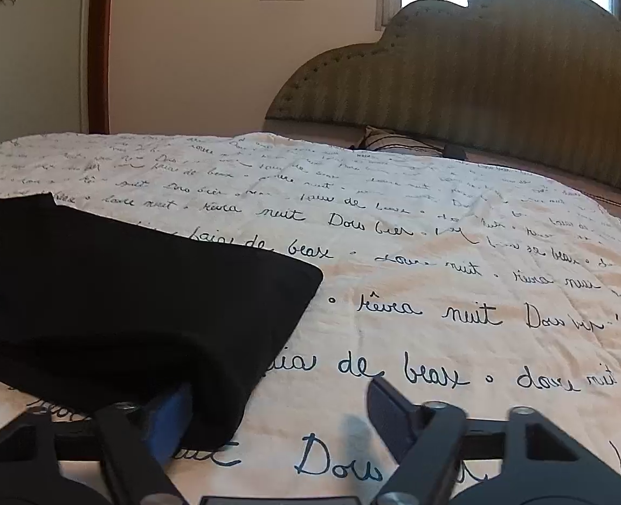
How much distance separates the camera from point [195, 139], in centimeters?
76.0 centimeters

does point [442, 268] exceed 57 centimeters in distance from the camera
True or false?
False

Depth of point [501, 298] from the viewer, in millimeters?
289 millimeters

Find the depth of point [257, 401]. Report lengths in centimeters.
17.8 centimeters

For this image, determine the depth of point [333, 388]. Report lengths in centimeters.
19.1 centimeters

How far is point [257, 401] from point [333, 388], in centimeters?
3.9 centimeters

